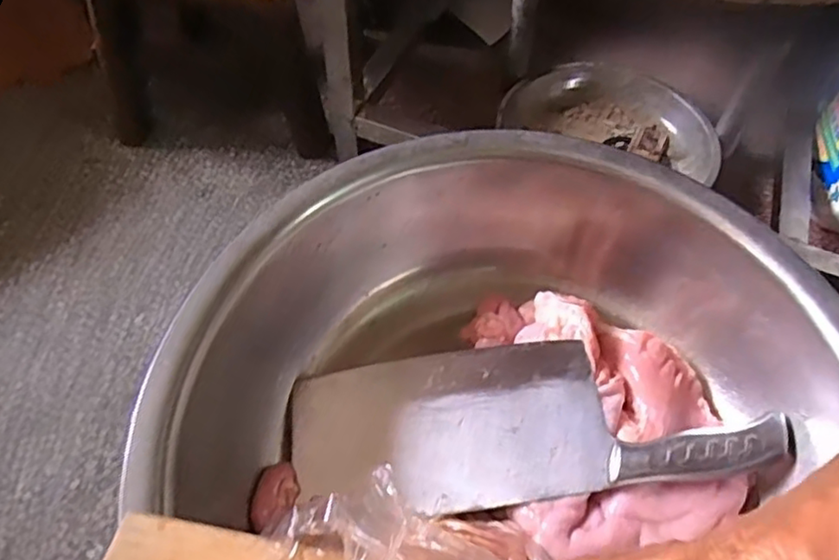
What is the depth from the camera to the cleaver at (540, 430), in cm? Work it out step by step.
Edges: (298, 487), (788, 420)
Physical size across the view ≈ 34.2 cm
Apparent size = √((788 − 298)² + (487 − 420)²) = 495 px
Focal length ≈ 640 px
Depth = focal length × physical size / apparent size = 640 × 34.2 / 495 = 44.2 cm
